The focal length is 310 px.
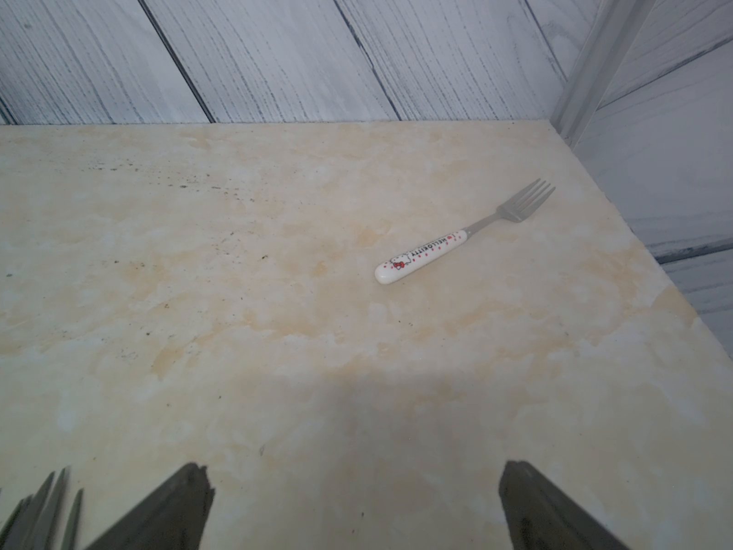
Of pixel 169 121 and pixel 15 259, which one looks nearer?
pixel 15 259

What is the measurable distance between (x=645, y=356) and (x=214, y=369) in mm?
262

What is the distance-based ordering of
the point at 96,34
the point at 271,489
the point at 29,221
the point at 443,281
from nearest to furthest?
the point at 271,489 < the point at 443,281 < the point at 29,221 < the point at 96,34

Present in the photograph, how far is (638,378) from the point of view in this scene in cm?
18.4

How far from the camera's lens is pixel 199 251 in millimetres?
232

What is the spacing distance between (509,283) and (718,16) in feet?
0.85

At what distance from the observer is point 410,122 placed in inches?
14.15

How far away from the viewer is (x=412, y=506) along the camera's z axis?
141 millimetres

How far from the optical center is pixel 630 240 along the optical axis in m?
0.26

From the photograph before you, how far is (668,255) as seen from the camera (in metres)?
0.27

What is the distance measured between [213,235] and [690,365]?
0.33 meters

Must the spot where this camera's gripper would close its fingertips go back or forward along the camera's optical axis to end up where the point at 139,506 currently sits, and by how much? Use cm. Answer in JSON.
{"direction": "back", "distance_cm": 2.6}

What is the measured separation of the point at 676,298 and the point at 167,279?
361mm

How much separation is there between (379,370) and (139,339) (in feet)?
0.49

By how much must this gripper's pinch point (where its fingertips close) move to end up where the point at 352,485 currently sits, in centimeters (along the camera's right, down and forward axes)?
(-0.5, 4.1, 5.2)

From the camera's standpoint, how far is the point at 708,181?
24.7 centimetres

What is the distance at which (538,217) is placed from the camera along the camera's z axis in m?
0.27

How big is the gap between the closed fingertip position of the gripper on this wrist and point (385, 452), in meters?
0.07

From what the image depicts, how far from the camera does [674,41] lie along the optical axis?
0.912 feet

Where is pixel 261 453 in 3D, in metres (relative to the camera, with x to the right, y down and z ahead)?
(-0.053, 0.084, 0.152)

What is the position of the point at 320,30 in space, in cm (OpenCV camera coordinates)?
(-4.7, -23.1, 32.0)

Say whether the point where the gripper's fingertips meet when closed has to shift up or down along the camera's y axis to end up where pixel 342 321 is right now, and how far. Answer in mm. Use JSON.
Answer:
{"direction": "up", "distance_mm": 25}

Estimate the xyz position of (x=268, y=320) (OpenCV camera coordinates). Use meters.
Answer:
(-0.064, 0.028, 0.198)

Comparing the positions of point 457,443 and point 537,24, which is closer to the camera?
point 457,443

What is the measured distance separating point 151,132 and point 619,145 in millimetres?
486

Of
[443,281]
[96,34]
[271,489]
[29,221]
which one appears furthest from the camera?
[96,34]

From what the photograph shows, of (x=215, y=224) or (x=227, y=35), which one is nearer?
(x=215, y=224)
